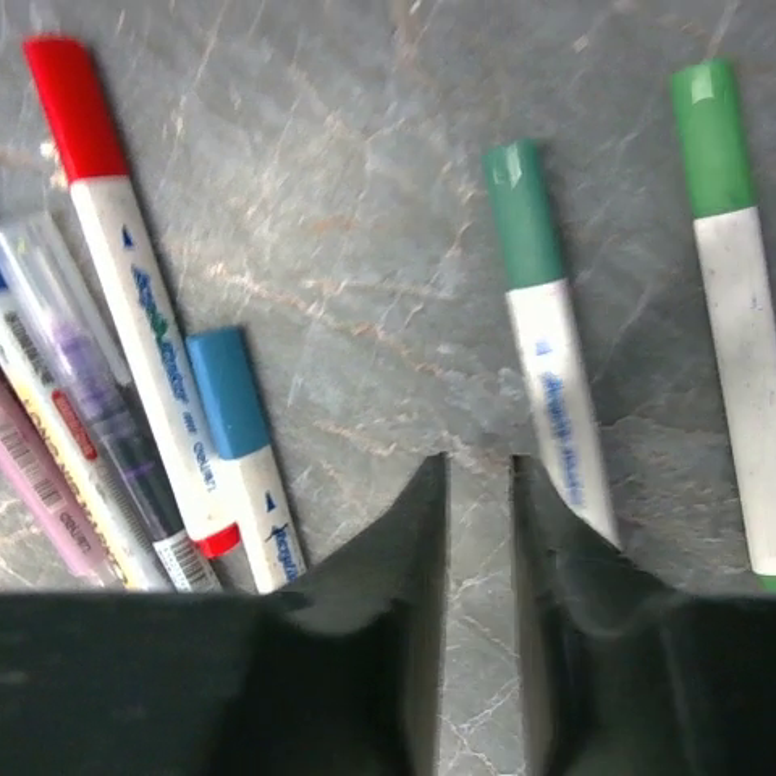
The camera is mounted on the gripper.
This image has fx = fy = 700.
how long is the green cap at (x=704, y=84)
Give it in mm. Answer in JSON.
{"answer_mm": 31}

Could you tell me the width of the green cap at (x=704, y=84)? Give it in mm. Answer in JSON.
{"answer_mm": 12}

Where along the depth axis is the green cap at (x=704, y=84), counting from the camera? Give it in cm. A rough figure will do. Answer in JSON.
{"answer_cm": 15}

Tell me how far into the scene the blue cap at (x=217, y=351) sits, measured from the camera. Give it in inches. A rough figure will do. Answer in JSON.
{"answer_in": 6}

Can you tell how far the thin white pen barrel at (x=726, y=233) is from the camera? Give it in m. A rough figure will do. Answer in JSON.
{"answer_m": 0.15}

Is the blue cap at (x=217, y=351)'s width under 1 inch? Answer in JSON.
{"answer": true}

